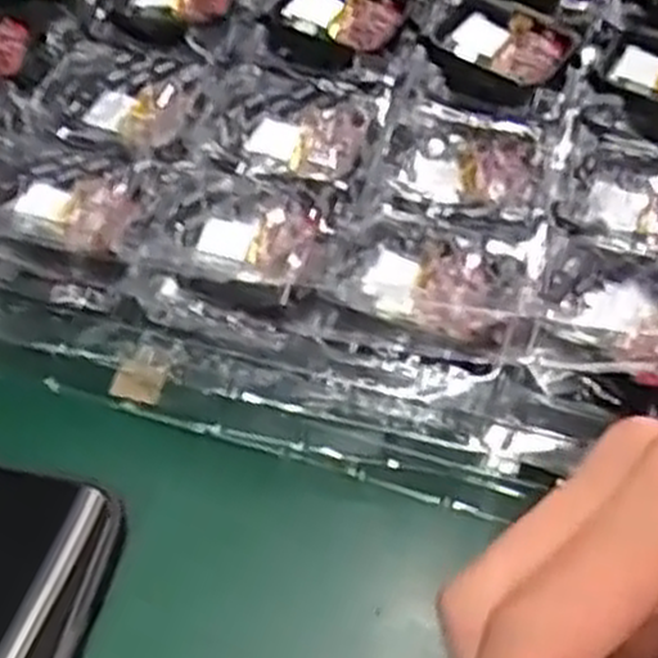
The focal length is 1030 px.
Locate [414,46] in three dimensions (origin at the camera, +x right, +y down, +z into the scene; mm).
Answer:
(28, -93, 340)

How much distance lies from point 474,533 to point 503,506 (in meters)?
0.011

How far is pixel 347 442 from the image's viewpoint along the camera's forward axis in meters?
0.289

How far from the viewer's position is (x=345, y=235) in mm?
288

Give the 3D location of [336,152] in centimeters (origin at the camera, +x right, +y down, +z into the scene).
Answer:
(0.2, -5.4, 31.2)

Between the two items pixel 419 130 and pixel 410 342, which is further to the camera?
pixel 419 130

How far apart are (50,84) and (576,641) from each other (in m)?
0.245

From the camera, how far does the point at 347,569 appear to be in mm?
281

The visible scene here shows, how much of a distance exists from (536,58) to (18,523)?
8.48 inches

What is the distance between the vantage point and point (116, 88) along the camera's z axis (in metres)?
0.337

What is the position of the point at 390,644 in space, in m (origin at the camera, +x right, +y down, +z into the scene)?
(0.016, 0.082, 0.268)

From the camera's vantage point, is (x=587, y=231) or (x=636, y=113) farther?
(x=636, y=113)

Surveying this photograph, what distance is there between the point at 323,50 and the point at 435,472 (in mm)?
145

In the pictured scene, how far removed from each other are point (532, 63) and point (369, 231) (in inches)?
3.57

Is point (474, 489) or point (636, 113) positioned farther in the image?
point (636, 113)

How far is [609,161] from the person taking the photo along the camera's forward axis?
0.314 m

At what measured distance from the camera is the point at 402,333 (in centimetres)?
27.8

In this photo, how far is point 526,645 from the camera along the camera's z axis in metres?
0.201

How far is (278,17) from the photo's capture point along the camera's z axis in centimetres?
34.8

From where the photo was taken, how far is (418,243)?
0.967 feet

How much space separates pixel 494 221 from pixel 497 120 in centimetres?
5.1
